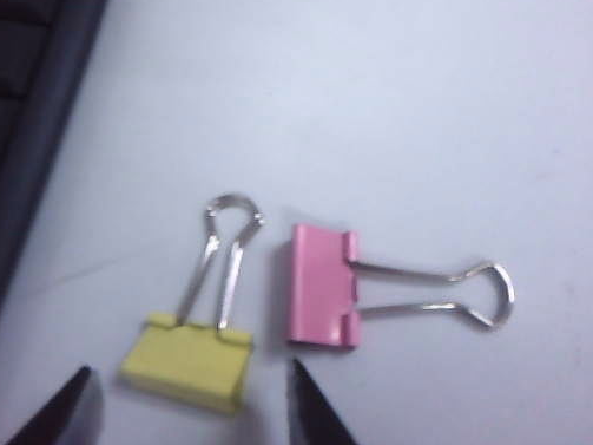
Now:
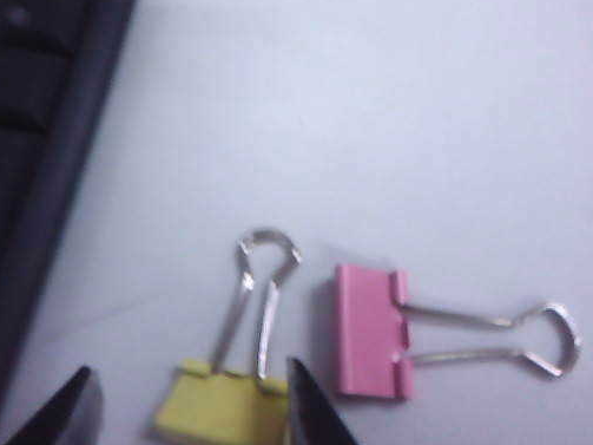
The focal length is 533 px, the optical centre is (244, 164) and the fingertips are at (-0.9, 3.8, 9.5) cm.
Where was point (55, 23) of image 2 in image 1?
out of view
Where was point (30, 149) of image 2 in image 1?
[10, 116]
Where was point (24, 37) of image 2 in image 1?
[5, 9]
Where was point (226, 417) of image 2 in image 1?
[189, 364]
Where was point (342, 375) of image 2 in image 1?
[294, 325]
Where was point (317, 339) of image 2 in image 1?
[275, 293]
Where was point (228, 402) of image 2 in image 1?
[190, 351]
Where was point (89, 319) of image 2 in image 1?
[65, 277]
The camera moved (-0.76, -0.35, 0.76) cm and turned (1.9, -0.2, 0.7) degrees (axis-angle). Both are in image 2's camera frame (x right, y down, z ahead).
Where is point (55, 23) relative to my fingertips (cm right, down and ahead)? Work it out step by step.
In image 1: out of view, so can't triangulate
Depth by eye ≈ 14.2 cm
Right of the camera = (x − centre x) × depth / focal length = (55 − 244) × 14.2 / 533 = -5.0 cm
Down from the camera = (y − centre y) × depth / focal length = (23 − 164) × 14.2 / 533 = -3.8 cm
Offset = (right, down, depth) − fingertips = (-5.0, -3.8, 14.2) − (-0.9, 3.8, 9.5) = (-4.1, -7.6, 4.7) cm
Would closing now pinch that exact spot? no
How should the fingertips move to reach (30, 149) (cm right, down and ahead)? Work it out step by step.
In image 1: (10, 116)
Lens distortion: small
Without the rotation = (10, 116) rotated by (-1.9, 0.2, -0.7) degrees = (12, 137)
Disparity in x = 12 − 30 = -18 px
Pixels from centre = 12 − 244 = -232 px
Depth = (focal length × move right − pixels from centre × move ahead) / disparity = (533 × (-0.76) − (-232) × 0.76) / (-18) = (-405.08 − (-176.32)) / (-18) = -228.76 / (-18) = 12.7 cm
Right of the camera = (x − centre x) × depth / focal length = (30 − 244) × 12.7 / 533 = -5.1 cm
Down from the camera = (y − centre y) × depth / focal length = (149 − 164) × 12.7 / 533 = -0.4 cm
Offset = (right, down, depth) − fingertips = (-5.1, -0.4, 12.7) − (-0.9, 3.8, 9.5) = (-4.2, -4.2, 3.2) cm
Would closing now pinch that exact spot? no
